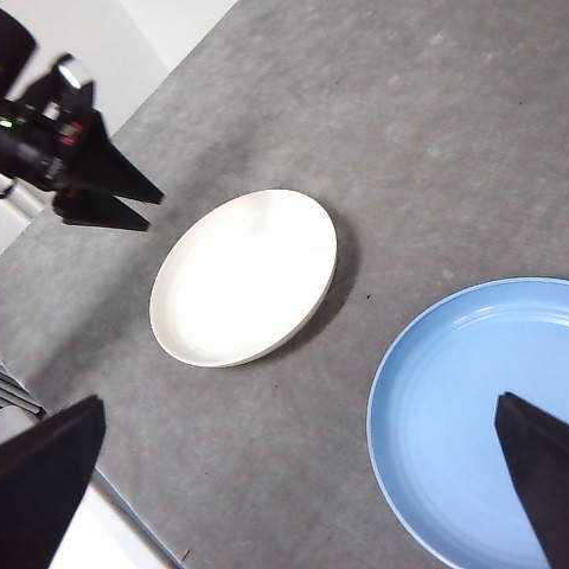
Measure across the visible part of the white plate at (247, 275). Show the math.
Actual size ≈ 19.6 cm
Opposite edges: (159, 343), (329, 215)
Size in the image = √((329 - 159)² + (343 - 215)²) = 213 px
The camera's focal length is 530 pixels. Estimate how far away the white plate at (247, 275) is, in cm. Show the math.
Distance = focal length · actual size / size in the image = 530 · 19.6 / 213 = 48.8 cm
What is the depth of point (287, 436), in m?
0.417
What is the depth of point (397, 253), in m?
0.469
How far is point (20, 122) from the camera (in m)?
0.385
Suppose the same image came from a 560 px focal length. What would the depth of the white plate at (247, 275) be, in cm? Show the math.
Distance = focal length · actual size / size in the image = 560 · 19.6 / 213 = 51.5 cm
